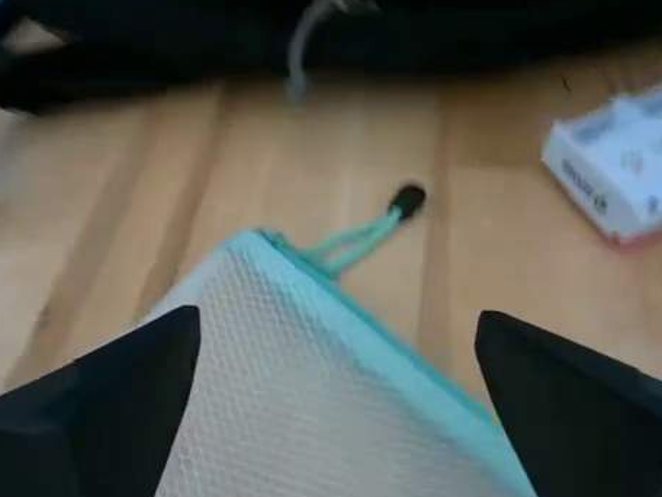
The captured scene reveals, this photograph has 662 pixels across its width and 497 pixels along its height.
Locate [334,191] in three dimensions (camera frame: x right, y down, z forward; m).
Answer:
(0.001, -0.029, 0.242)

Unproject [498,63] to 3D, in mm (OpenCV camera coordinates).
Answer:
(91, -101, 262)

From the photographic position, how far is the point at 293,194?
0.24 m

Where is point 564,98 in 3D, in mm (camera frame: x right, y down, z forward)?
(125, -81, 261)

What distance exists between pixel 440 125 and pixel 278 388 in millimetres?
164

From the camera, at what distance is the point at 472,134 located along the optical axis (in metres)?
0.25

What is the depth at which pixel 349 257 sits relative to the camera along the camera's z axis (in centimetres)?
21.9

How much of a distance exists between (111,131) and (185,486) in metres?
0.21

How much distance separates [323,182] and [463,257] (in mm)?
81

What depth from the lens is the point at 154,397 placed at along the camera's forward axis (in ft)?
0.25

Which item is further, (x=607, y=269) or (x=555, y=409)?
(x=607, y=269)

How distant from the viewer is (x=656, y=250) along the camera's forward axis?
20.7cm

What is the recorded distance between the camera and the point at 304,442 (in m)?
0.17

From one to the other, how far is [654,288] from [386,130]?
14.4 centimetres

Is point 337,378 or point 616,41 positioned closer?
point 337,378

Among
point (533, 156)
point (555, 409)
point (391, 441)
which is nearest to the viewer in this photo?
point (555, 409)

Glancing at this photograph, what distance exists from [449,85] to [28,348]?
0.26 meters

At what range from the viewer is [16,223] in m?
0.25

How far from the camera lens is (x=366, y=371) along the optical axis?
7.17 inches

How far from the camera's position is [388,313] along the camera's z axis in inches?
7.95

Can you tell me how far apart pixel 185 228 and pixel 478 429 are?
162 mm

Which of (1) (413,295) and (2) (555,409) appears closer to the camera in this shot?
(2) (555,409)

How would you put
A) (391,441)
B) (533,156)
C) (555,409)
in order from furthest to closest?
(533,156), (391,441), (555,409)
